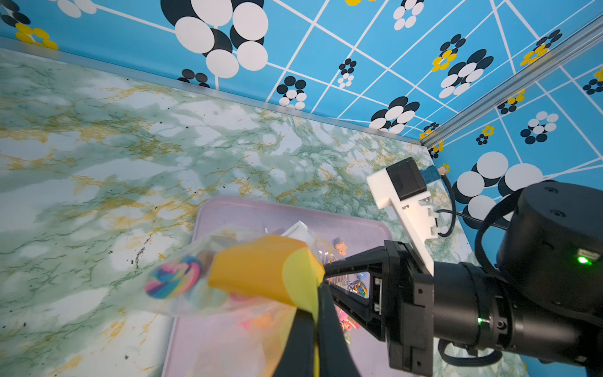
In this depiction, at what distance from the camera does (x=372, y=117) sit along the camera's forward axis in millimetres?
628

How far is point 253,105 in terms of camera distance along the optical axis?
1.468ft

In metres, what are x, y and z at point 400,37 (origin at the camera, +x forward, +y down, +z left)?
(0.427, -0.264, -0.179)

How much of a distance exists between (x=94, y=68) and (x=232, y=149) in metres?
0.22

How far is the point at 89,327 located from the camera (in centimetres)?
21.0

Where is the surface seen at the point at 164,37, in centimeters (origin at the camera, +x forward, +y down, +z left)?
(33.1, -20.6, 23.3)

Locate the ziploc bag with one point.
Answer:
(261, 264)

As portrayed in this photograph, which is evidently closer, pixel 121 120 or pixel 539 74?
pixel 121 120

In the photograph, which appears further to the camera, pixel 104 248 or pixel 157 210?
pixel 157 210

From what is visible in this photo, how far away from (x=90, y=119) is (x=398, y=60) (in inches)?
21.85

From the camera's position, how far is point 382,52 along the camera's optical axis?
0.45 meters

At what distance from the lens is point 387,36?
0.42 metres

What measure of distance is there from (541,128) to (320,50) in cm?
62.7

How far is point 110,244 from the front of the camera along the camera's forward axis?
0.24m

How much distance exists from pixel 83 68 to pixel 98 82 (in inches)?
1.08

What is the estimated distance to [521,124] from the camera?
59.7cm

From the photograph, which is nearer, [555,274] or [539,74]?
[555,274]

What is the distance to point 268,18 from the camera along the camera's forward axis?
13.50 inches
